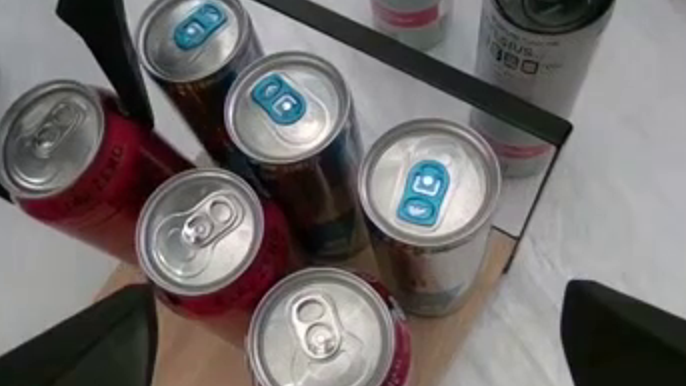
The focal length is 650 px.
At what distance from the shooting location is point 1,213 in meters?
0.468

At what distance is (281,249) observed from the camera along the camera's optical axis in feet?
0.875

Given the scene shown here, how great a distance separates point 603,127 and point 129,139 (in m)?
0.308

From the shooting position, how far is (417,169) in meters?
0.248

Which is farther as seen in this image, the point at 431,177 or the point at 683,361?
the point at 431,177

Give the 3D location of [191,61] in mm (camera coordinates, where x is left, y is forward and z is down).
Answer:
(65, 277, -56)

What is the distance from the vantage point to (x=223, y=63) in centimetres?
27.5

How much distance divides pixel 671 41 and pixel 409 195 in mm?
304

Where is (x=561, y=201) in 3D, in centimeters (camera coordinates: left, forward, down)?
(-13.6, 42.0, 0.5)

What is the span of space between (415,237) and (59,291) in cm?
30.4

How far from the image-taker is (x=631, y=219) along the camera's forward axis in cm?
41.0

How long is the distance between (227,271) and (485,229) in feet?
0.326

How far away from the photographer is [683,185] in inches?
16.33

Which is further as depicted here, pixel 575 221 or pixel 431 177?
pixel 575 221

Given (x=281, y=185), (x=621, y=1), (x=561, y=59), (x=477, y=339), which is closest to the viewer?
(x=281, y=185)

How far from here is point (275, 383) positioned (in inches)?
9.17

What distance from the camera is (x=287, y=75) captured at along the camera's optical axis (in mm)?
271

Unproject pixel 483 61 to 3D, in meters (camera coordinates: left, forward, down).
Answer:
(-0.071, 0.340, -0.067)

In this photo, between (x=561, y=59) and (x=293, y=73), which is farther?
(x=561, y=59)

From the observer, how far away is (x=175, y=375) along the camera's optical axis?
14.17 inches

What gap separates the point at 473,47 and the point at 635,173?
0.138 meters

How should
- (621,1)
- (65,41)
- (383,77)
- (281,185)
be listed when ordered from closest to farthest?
(281,185) < (383,77) < (621,1) < (65,41)
